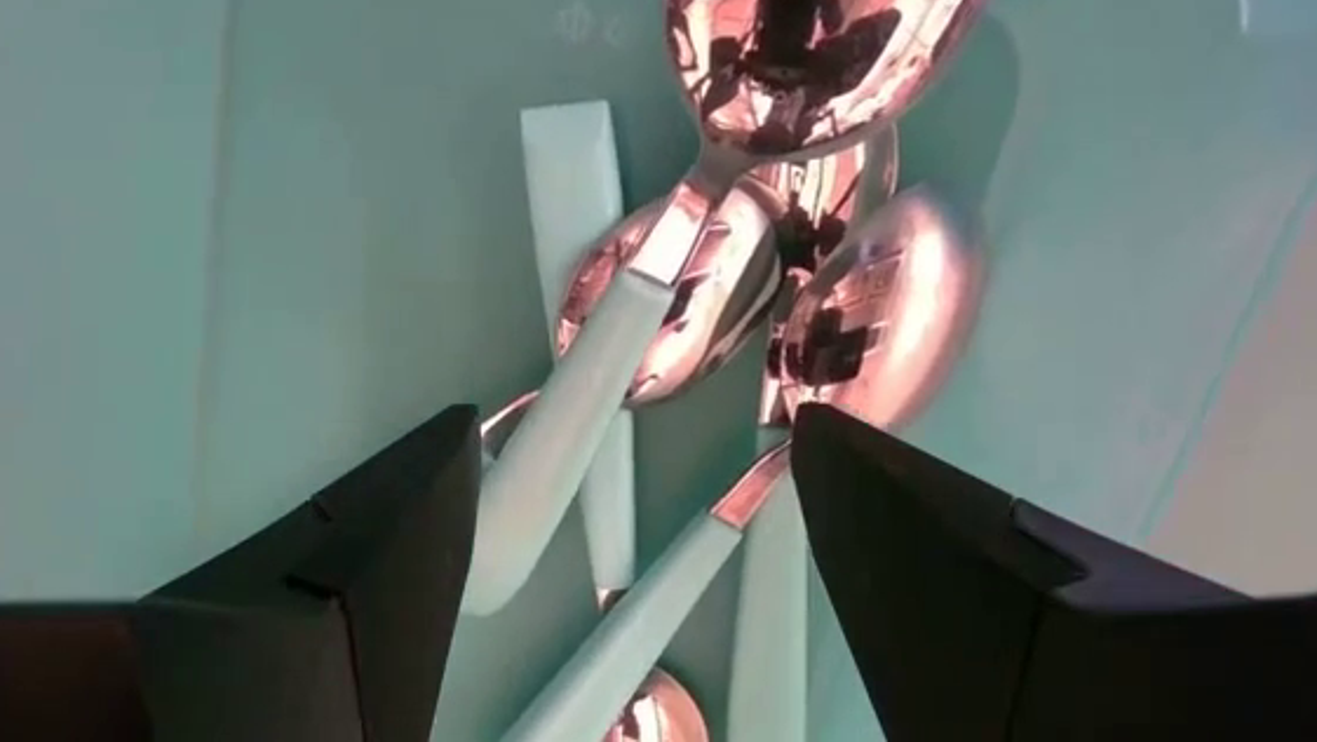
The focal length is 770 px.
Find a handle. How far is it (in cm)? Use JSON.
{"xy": [590, 691], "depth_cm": 18.3}
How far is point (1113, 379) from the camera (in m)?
0.171
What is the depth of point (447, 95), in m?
0.164
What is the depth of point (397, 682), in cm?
7.0
